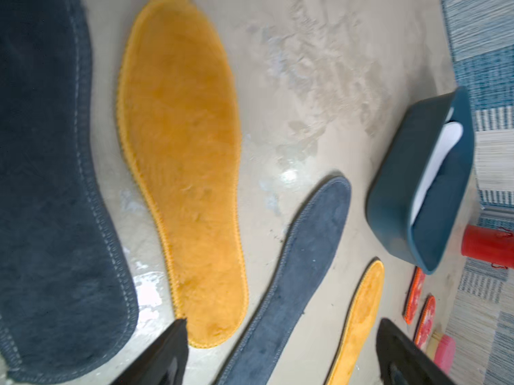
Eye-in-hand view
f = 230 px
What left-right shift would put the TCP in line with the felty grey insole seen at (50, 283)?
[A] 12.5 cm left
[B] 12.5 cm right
A
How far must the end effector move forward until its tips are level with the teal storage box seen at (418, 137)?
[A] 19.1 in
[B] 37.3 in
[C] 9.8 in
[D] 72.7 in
C
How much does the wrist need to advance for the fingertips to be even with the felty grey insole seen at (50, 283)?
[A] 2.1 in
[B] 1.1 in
B
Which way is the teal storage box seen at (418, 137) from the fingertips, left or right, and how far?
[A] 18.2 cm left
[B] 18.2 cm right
B
